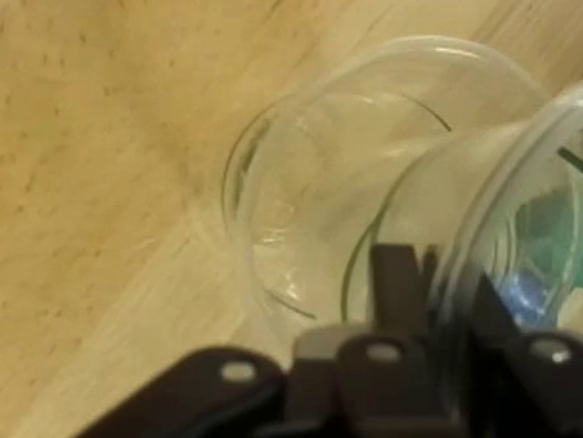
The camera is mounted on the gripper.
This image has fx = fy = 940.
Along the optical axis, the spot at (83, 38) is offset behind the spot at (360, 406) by 18.4 cm.
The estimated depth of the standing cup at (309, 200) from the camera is 32.5 cm.
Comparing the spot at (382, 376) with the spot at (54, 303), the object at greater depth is the spot at (54, 303).
